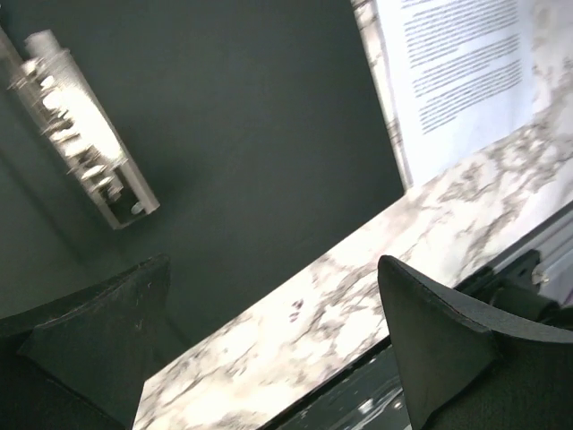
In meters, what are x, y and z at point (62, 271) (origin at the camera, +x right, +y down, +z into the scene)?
(-0.136, 0.031, 0.207)

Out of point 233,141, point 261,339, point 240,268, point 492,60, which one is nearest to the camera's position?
point 233,141

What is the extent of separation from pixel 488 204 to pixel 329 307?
0.771 feet

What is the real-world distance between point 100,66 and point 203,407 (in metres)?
0.252

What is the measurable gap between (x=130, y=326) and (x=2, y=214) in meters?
0.135

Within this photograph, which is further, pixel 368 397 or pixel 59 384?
pixel 368 397

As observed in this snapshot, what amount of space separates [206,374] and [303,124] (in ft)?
0.678

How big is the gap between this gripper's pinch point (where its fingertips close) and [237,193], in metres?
0.113

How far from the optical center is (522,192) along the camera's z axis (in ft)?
1.432

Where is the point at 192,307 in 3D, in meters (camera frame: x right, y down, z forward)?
(-0.070, 0.064, 0.253)

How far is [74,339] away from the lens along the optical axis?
0.272 ft

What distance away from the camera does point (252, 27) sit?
23.2cm

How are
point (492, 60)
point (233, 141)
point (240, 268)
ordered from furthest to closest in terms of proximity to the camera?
1. point (492, 60)
2. point (240, 268)
3. point (233, 141)

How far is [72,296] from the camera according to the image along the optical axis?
9.8 cm

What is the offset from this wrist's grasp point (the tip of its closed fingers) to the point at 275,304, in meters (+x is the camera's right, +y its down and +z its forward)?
(-0.005, 0.051, 0.140)

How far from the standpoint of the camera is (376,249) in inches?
13.09

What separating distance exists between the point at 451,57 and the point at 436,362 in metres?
0.325

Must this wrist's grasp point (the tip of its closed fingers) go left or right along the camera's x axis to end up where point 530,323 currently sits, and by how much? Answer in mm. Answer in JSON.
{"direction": "right", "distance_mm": 61}

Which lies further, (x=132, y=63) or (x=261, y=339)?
(x=261, y=339)

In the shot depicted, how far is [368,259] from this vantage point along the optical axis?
330 millimetres

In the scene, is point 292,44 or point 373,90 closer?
point 292,44

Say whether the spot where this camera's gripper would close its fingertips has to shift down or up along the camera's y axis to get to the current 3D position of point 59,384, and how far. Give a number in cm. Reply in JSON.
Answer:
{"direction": "down", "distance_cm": 1.8}

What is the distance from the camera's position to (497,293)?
42.8 centimetres

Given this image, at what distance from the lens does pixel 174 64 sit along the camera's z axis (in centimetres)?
21.3

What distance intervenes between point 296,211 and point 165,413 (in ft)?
0.598

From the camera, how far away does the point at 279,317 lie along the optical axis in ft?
0.965

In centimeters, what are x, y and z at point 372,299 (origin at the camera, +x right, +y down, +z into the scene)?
(8.1, 7.9, 34.4)
